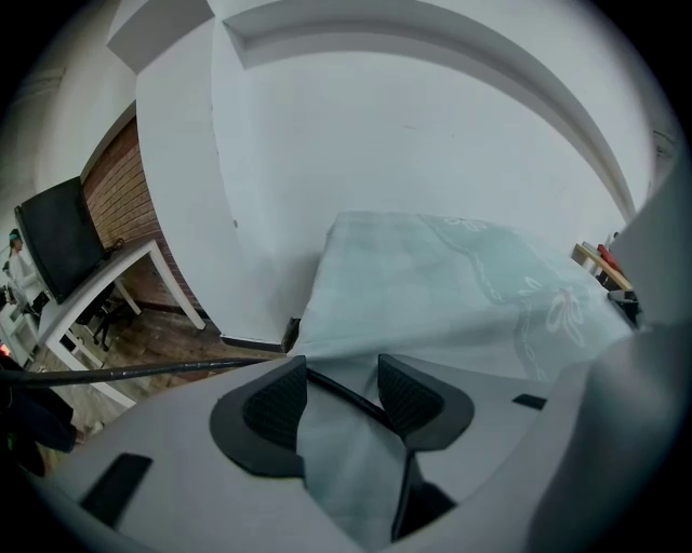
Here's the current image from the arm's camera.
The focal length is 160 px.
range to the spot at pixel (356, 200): 613 mm
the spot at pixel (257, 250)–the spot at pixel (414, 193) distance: 685 mm
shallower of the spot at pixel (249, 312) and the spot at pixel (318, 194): the spot at pixel (318, 194)
